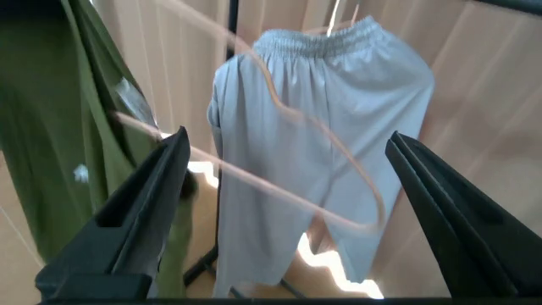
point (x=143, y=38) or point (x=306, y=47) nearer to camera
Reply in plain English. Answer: When point (x=143, y=38) and point (x=306, y=47) are compared by distance to the camera, the closer is point (x=306, y=47).
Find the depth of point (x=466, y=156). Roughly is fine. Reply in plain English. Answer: Point (x=466, y=156) has a depth from the camera of 27in.
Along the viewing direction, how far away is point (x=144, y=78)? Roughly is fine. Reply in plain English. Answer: Along the camera's viewing axis, point (x=144, y=78) is 48in out.
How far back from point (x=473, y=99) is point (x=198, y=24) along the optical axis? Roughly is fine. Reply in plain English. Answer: How much farther point (x=198, y=24) is than point (x=473, y=99) from the camera: 10in.
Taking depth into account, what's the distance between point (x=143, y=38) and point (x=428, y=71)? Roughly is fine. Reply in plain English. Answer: distance from point (x=143, y=38) to point (x=428, y=71) is roughly 40in
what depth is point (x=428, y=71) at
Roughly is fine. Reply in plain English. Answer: The picture puts point (x=428, y=71) at a depth of 18in.
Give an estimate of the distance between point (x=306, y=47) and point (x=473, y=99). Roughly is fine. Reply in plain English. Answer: From point (x=306, y=47) to point (x=473, y=99) it is 18in.
